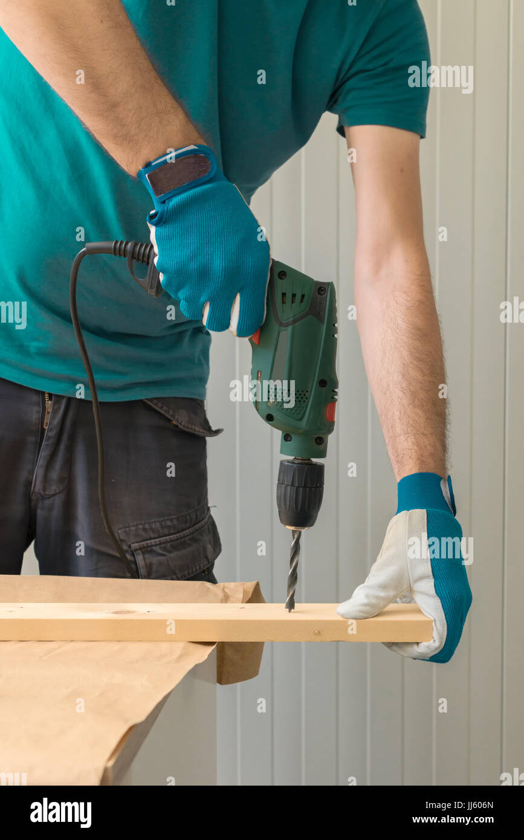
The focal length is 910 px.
Q: Could you tell me how far apart the electric drill near (274, 384) and the blue work glove near (207, 241) really are?
A: approx 0.156 metres
Q: Determine the distance from the white leather palm glove near (419, 567) to the black power cord near (155, 290).
A: 0.391 metres
Q: If I drew a straight line from the drill bit near (293, 570) to the point at (337, 23), how long would it be?
A: Roughly 0.639 metres in a straight line.
Q: How far into the scene is the drill bit, counting from the camera?
A: It's about 0.962 metres away.
Q: If you measured straight from the point at (68, 233) to the point at (427, 559) with a ruler, what would you get?
A: Close to 0.556 metres.
Q: From where this photo was taken, how far away is the white leather palm glove near (419, 567)?
A: 0.917 metres.
Q: What's the depth to the blue work glove near (207, 241)?
A: Somewhere near 0.871 metres.
